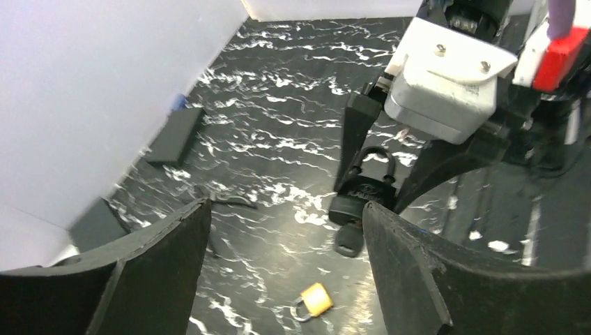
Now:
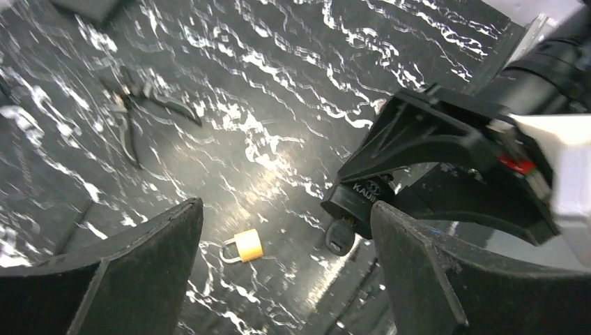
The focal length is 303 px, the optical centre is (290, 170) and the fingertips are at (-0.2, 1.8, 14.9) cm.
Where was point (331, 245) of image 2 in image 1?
[340, 248]
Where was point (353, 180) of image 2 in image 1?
[341, 186]
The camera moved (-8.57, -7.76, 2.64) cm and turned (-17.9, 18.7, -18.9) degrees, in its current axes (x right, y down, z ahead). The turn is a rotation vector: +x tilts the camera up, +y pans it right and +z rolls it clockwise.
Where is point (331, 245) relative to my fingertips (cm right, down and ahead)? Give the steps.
In image 1: (340, 248)
Lens distortion: small
Corrected for the turn = (340, 248) rotated by (17.9, -18.7, 18.9) degrees = (229, 148)
Parallax in x = 229 - 331 = -102 px
Pixels from centre = 229 - 290 = -61 px
Depth = (focal length * move right - pixels from centre * move ahead) / parallax = (303 * (-8.57) - (-61) * 2.64) / (-102) = (-2596.71 - (-161.04)) / (-102) = -2435.67 / (-102) = 23.9 cm
Right of the camera = (x - centre x) * depth / focal length = (331 - 290) * 23.9 / 303 = 3.2 cm
Down from the camera = (y - centre y) * depth / focal length = (245 - 170) * 23.9 / 303 = 5.9 cm
Offset = (right, down, depth) - fingertips = (3.2, 5.9, 23.9) - (-0.2, 1.8, 14.9) = (3.4, 4.1, 9.0) cm
Between the fingers? no
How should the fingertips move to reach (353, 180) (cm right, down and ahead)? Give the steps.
In image 1: (341, 186)
Lens distortion: small
Corrected for the turn = (341, 186) rotated by (17.9, -18.7, 18.9) degrees = (250, 90)
Parallax in x = 250 - 353 = -103 px
Pixels from centre = 250 - 290 = -40 px
Depth = (focal length * move right - pixels from centre * move ahead) / parallax = (303 * (-8.57) - (-40) * 2.64) / (-103) = (-2596.71 - (-105.6)) / (-103) = -2491.11 / (-103) = 24.2 cm
Right of the camera = (x - centre x) * depth / focal length = (353 - 290) * 24.2 / 303 = 5.0 cm
Down from the camera = (y - centre y) * depth / focal length = (180 - 170) * 24.2 / 303 = 0.8 cm
Offset = (right, down, depth) - fingertips = (5.0, 0.8, 24.2) - (-0.2, 1.8, 14.9) = (5.2, -1.0, 9.3) cm
Between the fingers? no
